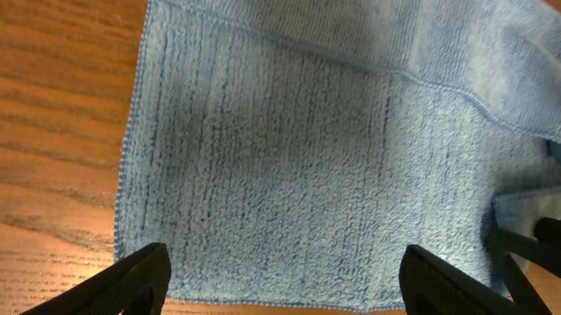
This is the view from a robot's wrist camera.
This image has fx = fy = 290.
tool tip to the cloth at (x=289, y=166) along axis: 0.064 m
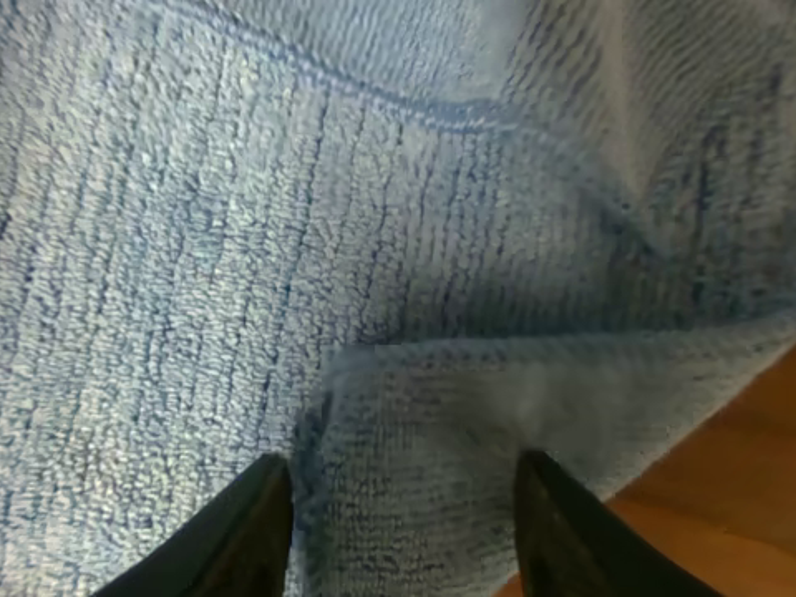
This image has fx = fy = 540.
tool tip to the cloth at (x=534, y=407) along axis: 0.011 m
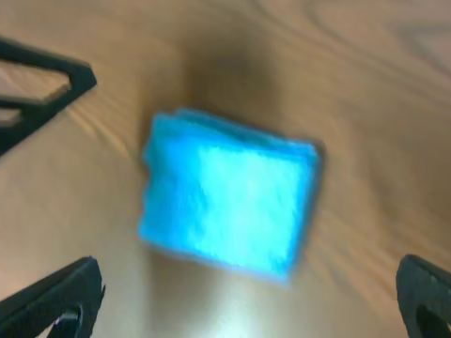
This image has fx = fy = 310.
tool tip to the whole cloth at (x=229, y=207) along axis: 0.151 m
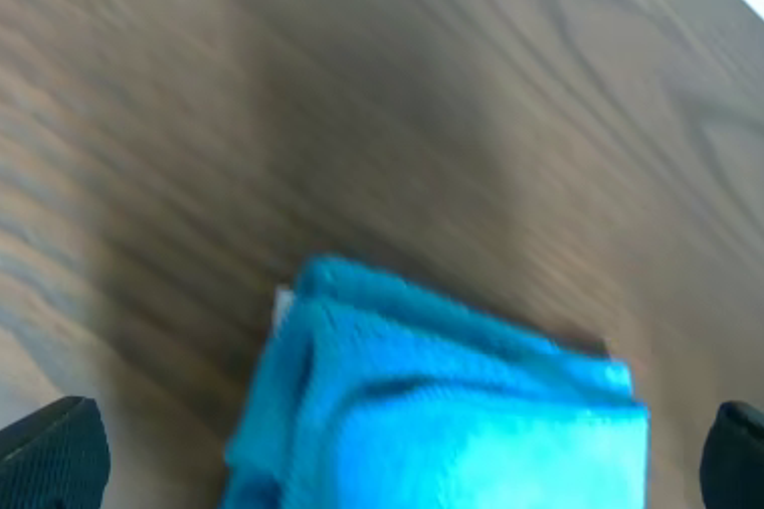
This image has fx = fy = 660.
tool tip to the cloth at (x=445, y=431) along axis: 0.072 m
